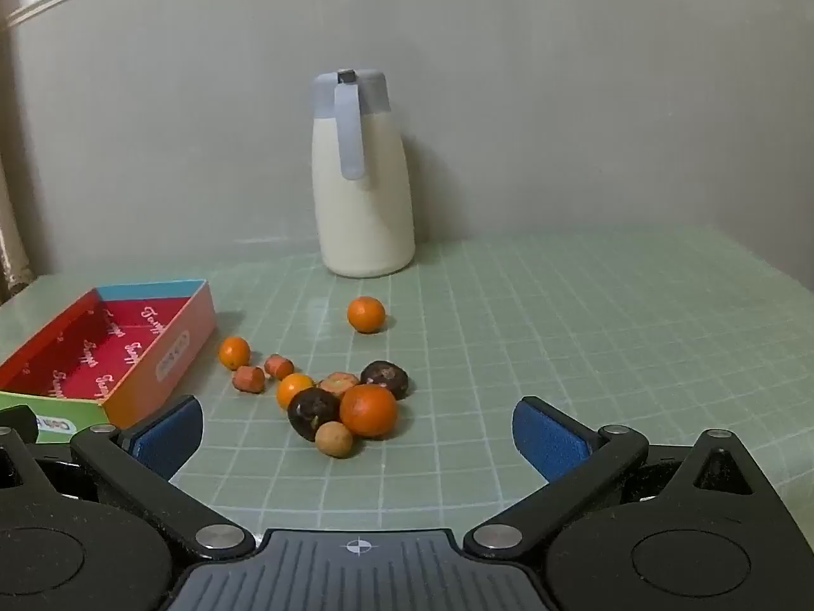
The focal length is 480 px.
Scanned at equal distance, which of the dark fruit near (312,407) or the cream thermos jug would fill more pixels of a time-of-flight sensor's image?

the cream thermos jug

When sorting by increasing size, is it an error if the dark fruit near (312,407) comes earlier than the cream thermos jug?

no

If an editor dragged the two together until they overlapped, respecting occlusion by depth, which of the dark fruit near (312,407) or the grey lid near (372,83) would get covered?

the grey lid

